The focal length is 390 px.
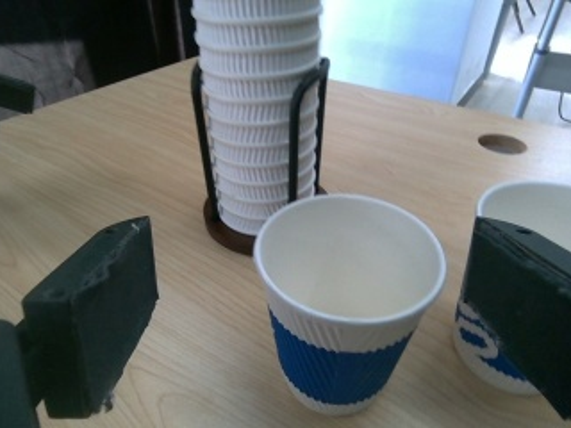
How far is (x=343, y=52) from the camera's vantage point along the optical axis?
187.9 cm

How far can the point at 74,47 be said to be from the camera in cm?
123.5

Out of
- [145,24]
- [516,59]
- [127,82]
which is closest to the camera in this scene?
[127,82]

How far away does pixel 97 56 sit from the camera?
1309 millimetres

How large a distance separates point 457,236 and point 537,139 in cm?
21.9

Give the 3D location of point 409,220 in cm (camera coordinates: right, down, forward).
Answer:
(5.7, 0.3, 18.0)

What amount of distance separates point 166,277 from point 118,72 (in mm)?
1366

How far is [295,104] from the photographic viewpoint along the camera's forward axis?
0.231 meters

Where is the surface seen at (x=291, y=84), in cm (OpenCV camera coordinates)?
(0.4, -7.7, 23.2)

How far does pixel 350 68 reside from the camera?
1904 mm

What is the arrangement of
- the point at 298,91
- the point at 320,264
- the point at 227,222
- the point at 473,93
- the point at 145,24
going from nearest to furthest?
the point at 320,264, the point at 298,91, the point at 227,222, the point at 145,24, the point at 473,93

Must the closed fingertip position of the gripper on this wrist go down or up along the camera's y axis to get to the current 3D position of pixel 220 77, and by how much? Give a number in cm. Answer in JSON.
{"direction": "up", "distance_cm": 9.0}

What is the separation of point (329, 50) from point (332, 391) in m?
1.959

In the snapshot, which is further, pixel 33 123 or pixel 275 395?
pixel 33 123

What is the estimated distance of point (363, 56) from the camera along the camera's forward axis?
1.835 metres

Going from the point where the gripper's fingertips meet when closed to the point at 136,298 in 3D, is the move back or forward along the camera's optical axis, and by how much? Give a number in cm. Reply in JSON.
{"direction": "back", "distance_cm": 2.9}

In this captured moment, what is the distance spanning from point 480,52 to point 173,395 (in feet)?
7.303

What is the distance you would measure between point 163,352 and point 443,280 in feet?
0.537

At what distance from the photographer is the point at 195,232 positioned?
31.5 cm

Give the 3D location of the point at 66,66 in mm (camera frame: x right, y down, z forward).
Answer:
(-716, -483, 1241)

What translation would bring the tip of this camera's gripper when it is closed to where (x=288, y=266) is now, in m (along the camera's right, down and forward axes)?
(-0.005, 0.018, 0.080)

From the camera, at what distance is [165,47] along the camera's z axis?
150.9 centimetres

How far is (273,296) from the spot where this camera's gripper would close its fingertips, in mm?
51

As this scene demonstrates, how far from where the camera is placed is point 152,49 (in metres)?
1.474

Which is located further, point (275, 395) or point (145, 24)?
point (145, 24)

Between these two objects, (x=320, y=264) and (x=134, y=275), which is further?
(x=320, y=264)

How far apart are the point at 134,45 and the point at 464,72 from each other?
142.4 centimetres
